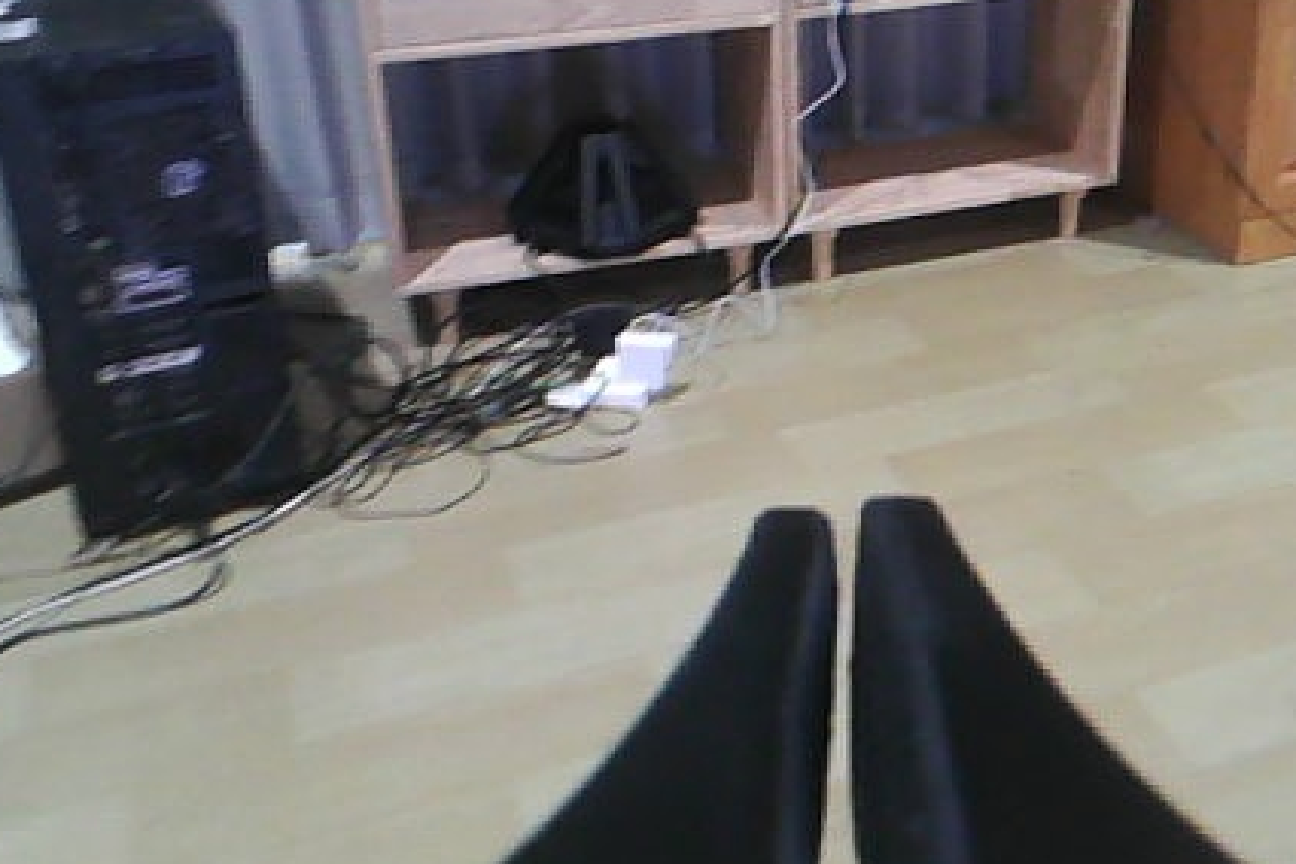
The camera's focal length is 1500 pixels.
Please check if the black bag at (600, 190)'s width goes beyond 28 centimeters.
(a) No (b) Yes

a

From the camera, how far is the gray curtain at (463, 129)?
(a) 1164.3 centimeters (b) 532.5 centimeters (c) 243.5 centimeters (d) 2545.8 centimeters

c

